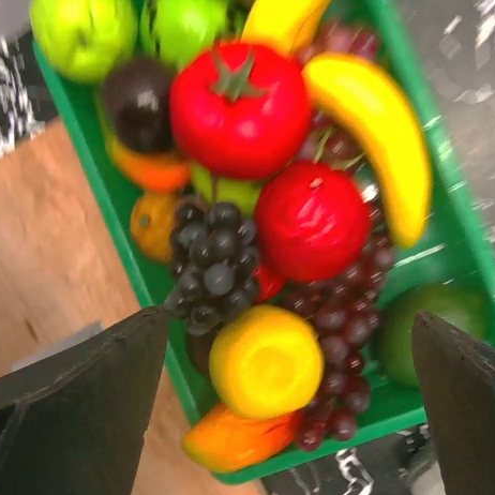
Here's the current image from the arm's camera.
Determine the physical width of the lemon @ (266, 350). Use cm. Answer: Around 7.0 cm across.
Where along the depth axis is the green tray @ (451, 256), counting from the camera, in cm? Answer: Depth: 35.5 cm.
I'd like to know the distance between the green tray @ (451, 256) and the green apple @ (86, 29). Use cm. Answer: Close to 29.4 cm.
